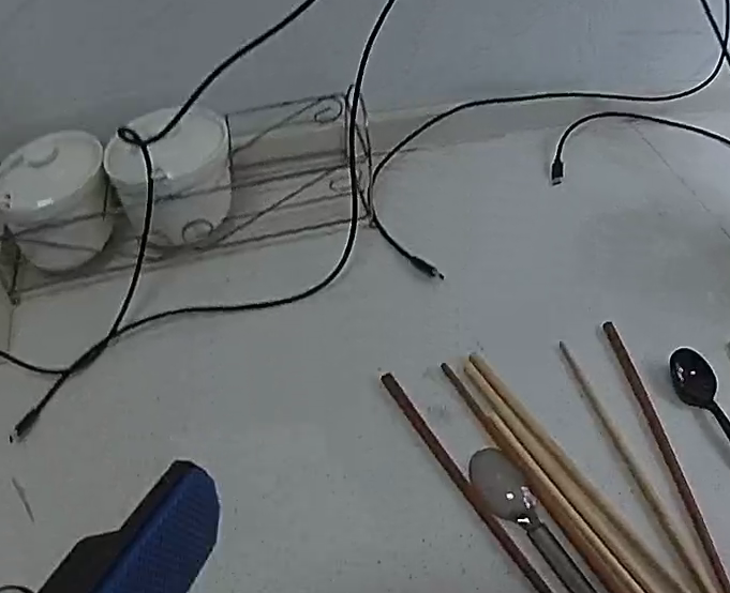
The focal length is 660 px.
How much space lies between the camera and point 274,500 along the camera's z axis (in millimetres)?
376

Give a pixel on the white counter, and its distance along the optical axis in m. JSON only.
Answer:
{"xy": [306, 422], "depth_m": 0.412}

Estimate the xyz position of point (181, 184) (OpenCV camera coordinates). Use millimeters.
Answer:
(-133, -78, 455)

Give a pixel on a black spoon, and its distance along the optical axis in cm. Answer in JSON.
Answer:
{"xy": [712, 408], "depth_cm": 38.9}

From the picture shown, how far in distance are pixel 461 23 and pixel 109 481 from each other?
0.450 meters

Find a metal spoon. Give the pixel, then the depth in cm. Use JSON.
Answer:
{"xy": [552, 544], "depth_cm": 34.1}

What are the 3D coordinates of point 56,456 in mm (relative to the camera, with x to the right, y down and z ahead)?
(-210, 105, 398)

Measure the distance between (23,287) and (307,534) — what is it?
0.313 meters

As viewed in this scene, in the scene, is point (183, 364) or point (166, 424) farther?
point (183, 364)

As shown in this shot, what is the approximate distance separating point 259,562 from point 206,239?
10.57 inches

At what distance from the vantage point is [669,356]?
428 millimetres

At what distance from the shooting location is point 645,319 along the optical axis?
45.3 cm

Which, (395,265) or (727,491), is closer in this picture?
(727,491)

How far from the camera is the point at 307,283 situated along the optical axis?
493 millimetres

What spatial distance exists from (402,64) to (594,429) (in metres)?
0.346

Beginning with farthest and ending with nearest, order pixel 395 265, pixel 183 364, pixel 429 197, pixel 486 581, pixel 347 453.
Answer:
1. pixel 429 197
2. pixel 395 265
3. pixel 183 364
4. pixel 347 453
5. pixel 486 581

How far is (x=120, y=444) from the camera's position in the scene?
1.327 ft

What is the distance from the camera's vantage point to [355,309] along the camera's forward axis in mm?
472

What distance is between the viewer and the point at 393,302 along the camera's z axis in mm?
476

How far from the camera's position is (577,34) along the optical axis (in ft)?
1.832
